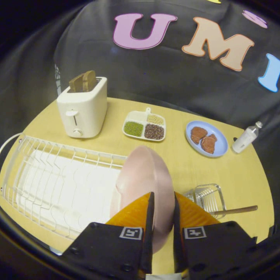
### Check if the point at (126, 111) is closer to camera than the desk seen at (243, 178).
No.

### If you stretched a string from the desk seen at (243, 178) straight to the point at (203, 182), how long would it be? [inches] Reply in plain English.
Straight-line distance, the desk seen at (243, 178) to the point at (203, 182): 8.0 inches.

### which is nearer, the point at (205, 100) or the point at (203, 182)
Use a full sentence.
For the point at (205, 100) versus the point at (203, 182), closer to the camera is the point at (203, 182).

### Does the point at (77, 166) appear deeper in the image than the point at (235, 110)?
No.

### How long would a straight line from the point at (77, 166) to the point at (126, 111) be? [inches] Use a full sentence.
From the point at (77, 166) to the point at (126, 111) it is 13.9 inches.

